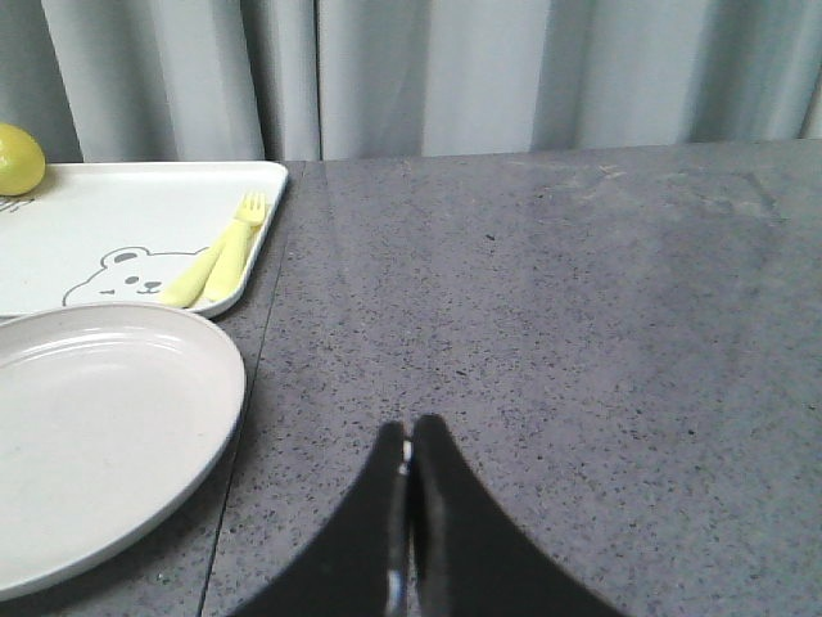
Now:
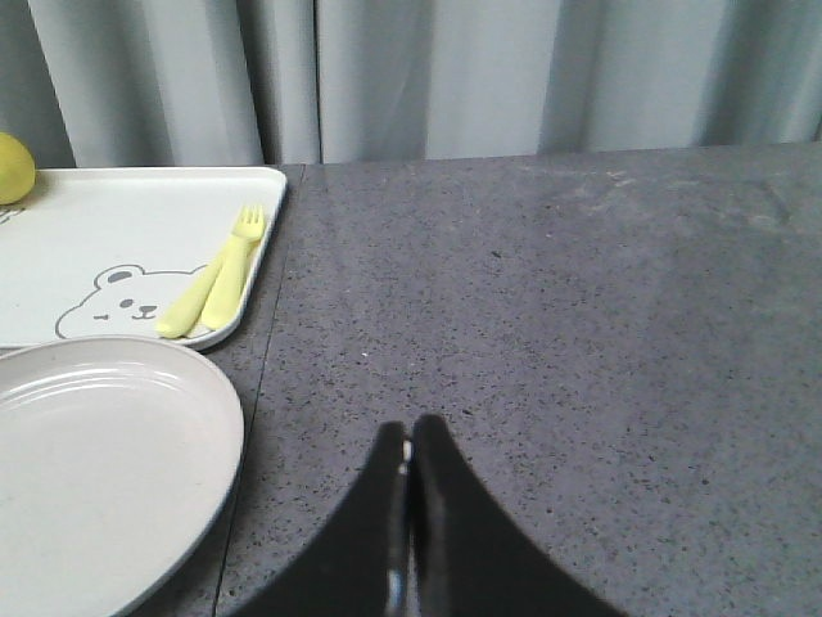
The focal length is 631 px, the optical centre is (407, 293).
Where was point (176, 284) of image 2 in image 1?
[180, 264]
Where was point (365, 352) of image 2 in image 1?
[363, 322]
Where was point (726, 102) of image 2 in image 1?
[713, 101]
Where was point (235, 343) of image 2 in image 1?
[237, 315]
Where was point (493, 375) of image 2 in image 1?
[487, 341]
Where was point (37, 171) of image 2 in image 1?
[47, 165]
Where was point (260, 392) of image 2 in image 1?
[260, 357]
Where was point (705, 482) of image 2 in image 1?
[691, 432]
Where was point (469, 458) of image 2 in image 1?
[463, 412]
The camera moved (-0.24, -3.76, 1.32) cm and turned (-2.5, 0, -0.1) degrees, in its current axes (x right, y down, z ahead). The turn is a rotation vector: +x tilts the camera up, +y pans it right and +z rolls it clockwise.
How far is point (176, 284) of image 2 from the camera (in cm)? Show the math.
Match in image 1: (180, 264)
Lens distortion: small
With the camera's turn undone = (180, 264) rotated by (2.5, 0, 0.1) degrees = (179, 236)
Parallax in y = 236 - 284 = -48 px
Pixels from centre = 236 - 293 = -57 px
Depth = (focal length * move down - pixels from centre * move ahead) / parallax = (631 * (-3.76) - (-57) * 1.32) / (-48) = (-2372.56 - (-75.24)) / (-48) = -2297.32 / (-48) = 47.9 cm
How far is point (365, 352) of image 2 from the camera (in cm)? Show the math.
Match in image 1: (363, 322)
Lens distortion: small
With the camera's turn undone = (363, 322) rotated by (2.5, 0, 0.1) degrees = (363, 294)
Parallax in y = 294 - 352 = -58 px
Pixels from centre = 294 - 293 = 1 px
Depth = (focal length * move down - pixels from centre * move ahead) / parallax = (631 * (-3.76) - 1 * 1.32) / (-58) = (-2372.56 - 1.32) / (-58) = -2373.88 / (-58) = 40.9 cm
